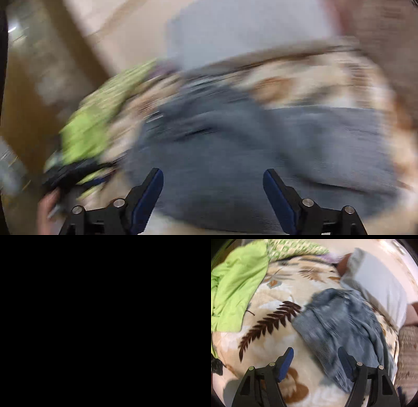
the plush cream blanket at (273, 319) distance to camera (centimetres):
19.9
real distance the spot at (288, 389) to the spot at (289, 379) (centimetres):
2.8
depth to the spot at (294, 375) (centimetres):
16.2
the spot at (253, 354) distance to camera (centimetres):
14.6
